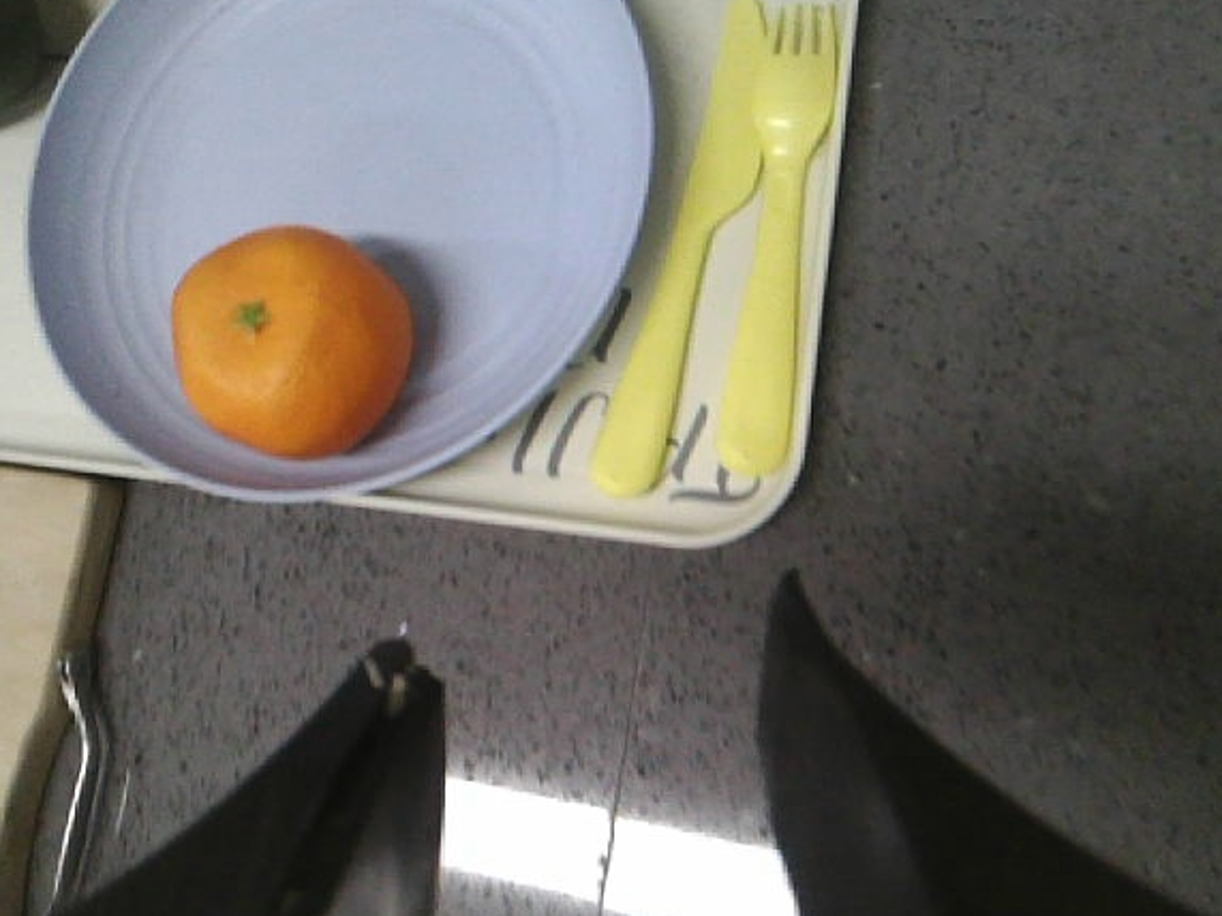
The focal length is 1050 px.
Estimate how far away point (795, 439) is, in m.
0.312
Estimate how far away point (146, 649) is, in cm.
36.2
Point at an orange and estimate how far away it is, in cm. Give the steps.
Position in the image: (292, 330)
Opposite edges: (174, 341), (411, 341)
Apparent size = 411 − 174 = 237 px
True size ≈ 6.9 cm
Depth = focal length × true size / apparent size = 1050 × 6.9 / 237 = 30.6 cm
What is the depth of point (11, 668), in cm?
35.6
